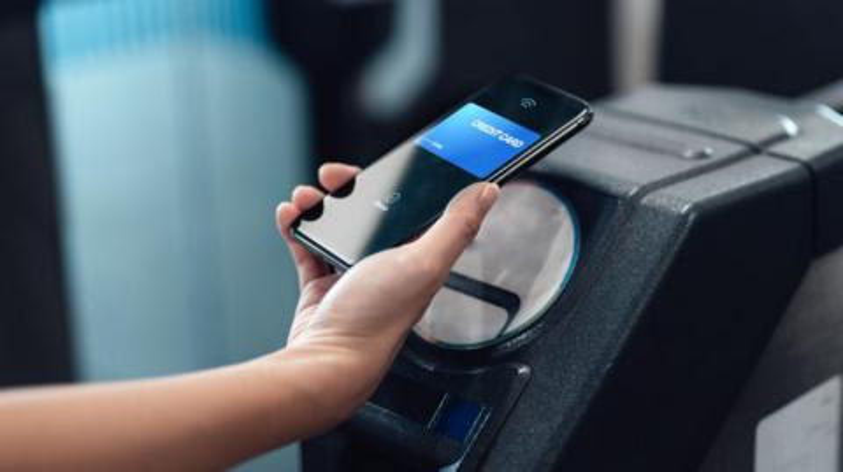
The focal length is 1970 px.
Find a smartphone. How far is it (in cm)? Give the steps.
Location: (439, 169)
Edges: (306, 246), (569, 95)
Size in the image = sqrt((569 - 306)^2 + (246 - 95)^2) = 303 px
Physical size ≈ 13.5 cm
Distance from the camera = focal length * physical size / size in the image = 1970 * 13.5 / 303 = 87.8 cm
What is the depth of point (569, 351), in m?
0.836
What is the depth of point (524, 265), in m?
0.872
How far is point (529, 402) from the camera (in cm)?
83.8
